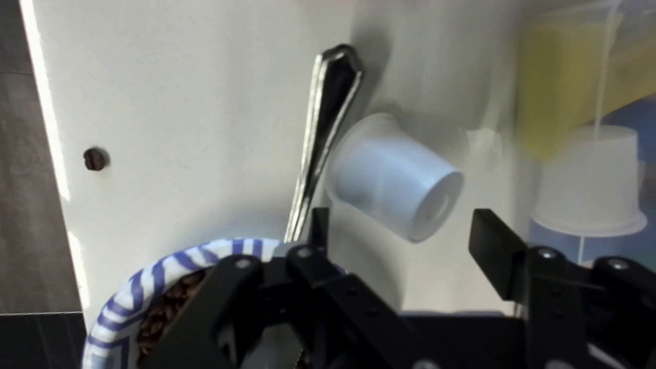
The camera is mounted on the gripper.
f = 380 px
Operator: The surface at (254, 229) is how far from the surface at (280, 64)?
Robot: I'd say 9cm.
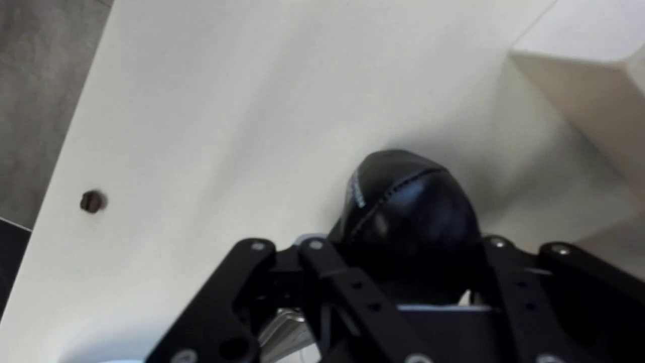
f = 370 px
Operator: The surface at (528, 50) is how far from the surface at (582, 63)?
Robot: I'd say 3cm.
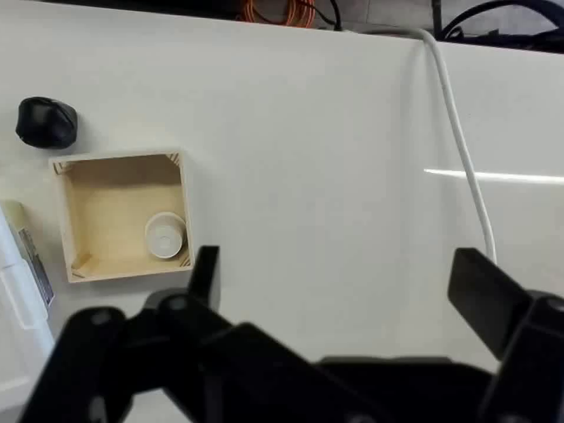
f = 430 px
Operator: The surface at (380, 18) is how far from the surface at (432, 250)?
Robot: I'd say 111cm.
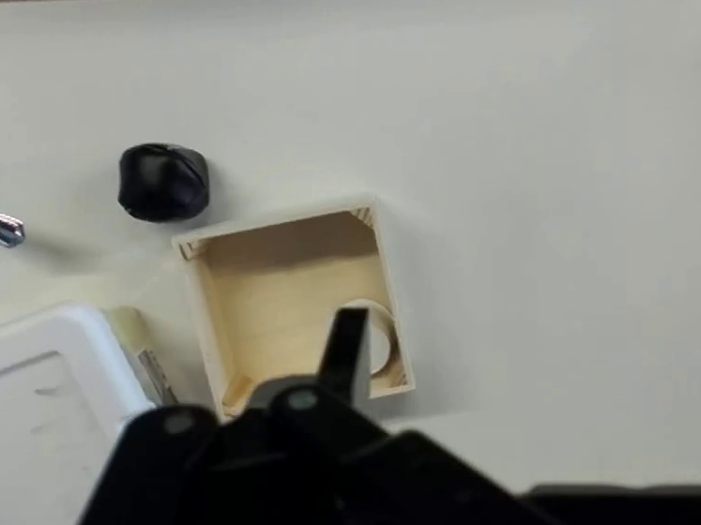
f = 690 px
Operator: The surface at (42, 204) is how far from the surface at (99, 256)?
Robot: I'd say 5cm.
